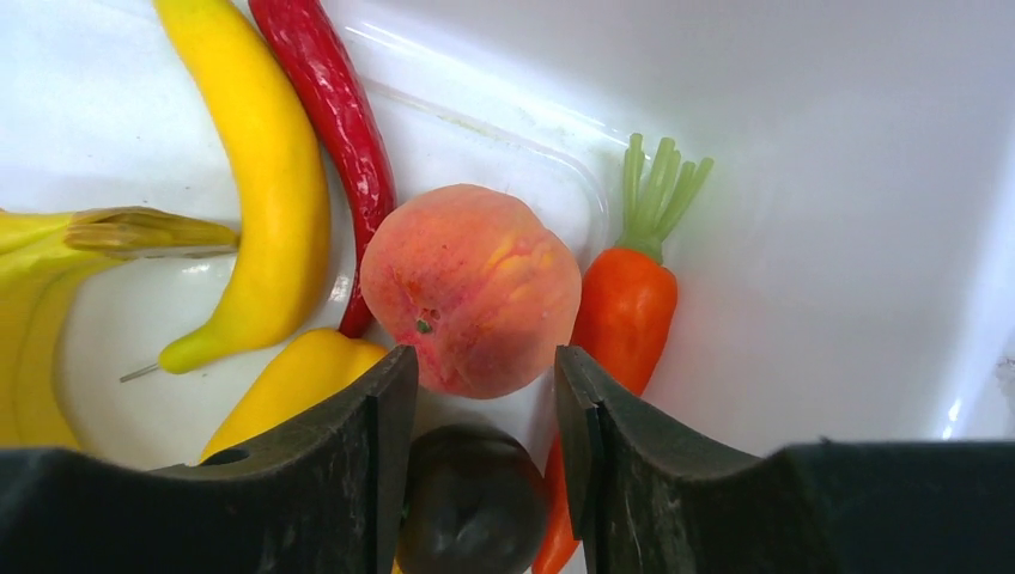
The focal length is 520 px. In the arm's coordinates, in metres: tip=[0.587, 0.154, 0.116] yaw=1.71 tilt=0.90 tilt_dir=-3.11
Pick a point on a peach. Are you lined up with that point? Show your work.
Peach: at (472, 287)
Spot straight below the gripper: (483, 350)
Gap right in the picture ≈ -0.004 m
Gap up in the picture ≈ 0.020 m
Picture right, in the arm's axes = (cos(yaw), sin(yaw)) = (cos(1.71), sin(1.71)) = (-0.139, 0.990)
Picture up, in the arm's axes = (-sin(yaw), cos(yaw)) = (-0.990, -0.139)
Move = gap right × picture right + gap up × picture up = -0.004 × (-0.139, 0.990) + 0.020 × (-0.990, -0.139) = (-0.019, -0.007) m
Goal = tip + move = (0.587, 0.154) + (-0.019, -0.007) = (0.568, 0.147) m
Length of the move = √((-0.019)² + (-0.007)²) = 0.02025 m
Lined up (within 0.02 m)? 0.02025 ≥ 0.02, so no
